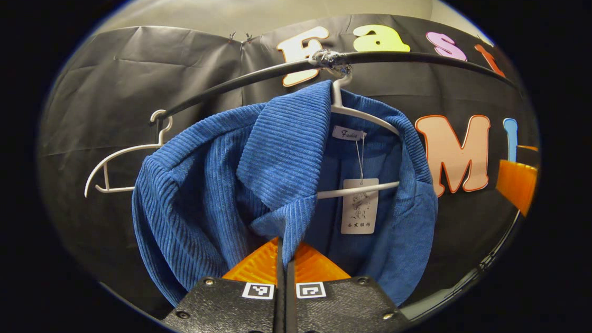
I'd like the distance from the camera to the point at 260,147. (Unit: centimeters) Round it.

The estimated depth of the point at 260,147 from the camera is 12 centimeters.

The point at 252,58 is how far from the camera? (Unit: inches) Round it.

The point at 252,58 appears at a camera distance of 28 inches.

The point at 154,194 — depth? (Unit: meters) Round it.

The estimated depth of the point at 154,194 from the camera is 0.09 meters.

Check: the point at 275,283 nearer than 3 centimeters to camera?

No

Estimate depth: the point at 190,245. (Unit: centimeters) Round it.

From the lens, the point at 190,245 is about 9 centimeters away.

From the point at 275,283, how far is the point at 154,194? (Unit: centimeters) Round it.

As the crow flies, the point at 275,283 to the point at 154,194 is 10 centimeters.

